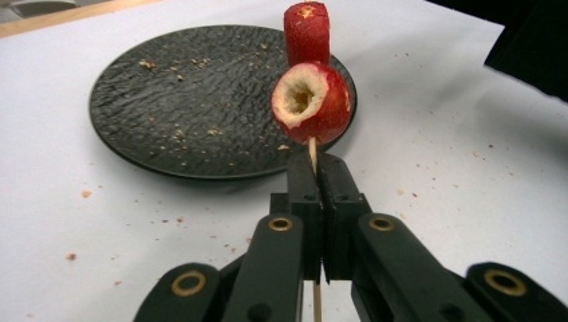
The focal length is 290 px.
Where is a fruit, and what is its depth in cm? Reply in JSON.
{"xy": [312, 110], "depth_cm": 9.5}
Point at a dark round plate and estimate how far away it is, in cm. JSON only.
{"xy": [182, 114], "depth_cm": 22.6}
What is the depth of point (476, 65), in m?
0.330
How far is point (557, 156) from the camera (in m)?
0.235
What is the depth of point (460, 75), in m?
0.312
